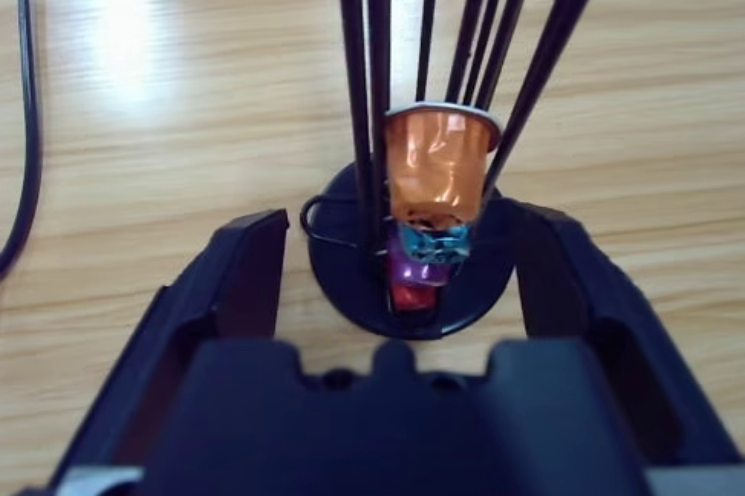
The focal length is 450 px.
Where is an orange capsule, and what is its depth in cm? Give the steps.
Pixel: (438, 143)
Edge pixels: (387, 166), (485, 166)
Apparent size = 485 - 387 = 98 px
Real size: about 2.5 cm
Depth = focal length * real size / apparent size = 450 * 2.5 / 98 = 11.5 cm
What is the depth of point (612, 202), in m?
0.257
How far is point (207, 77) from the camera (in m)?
0.283
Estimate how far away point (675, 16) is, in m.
0.315
